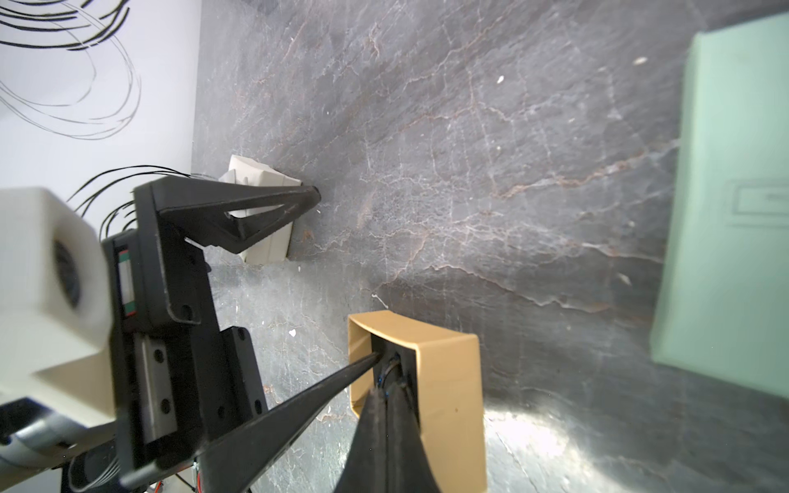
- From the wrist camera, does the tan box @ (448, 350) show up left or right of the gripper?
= right
